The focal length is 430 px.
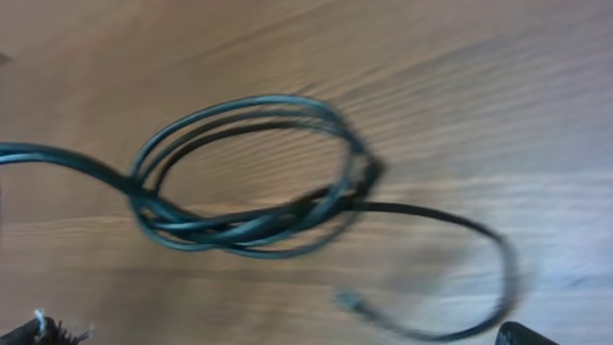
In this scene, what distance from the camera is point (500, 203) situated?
327mm

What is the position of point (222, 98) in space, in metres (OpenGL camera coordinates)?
(-0.102, 0.089, -0.518)

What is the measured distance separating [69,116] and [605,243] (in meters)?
0.739

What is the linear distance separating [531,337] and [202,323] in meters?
0.402

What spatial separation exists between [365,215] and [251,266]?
12.8 cm

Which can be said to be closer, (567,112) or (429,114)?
(567,112)

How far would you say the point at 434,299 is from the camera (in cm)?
33.0

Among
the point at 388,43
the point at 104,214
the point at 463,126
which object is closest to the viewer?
the point at 463,126

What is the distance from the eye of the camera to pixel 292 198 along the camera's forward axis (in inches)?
16.70

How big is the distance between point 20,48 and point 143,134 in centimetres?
54.9

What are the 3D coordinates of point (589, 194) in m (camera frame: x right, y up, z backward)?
(0.192, -0.015, -0.300)

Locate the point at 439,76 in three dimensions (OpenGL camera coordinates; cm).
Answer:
(11.6, 8.4, -38.3)

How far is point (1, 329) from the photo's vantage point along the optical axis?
629 millimetres

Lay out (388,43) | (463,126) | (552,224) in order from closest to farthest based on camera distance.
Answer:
(552,224)
(463,126)
(388,43)

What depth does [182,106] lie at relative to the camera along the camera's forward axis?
0.554 metres

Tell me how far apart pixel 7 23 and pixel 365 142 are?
0.812m

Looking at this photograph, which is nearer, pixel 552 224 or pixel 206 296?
pixel 552 224

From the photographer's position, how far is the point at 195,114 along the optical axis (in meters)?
0.537

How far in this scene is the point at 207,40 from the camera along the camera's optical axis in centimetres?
56.8

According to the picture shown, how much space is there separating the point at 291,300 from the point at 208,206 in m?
0.152

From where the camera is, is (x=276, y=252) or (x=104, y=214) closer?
(x=276, y=252)

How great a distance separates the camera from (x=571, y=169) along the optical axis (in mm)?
310

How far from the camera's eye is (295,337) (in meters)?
0.379
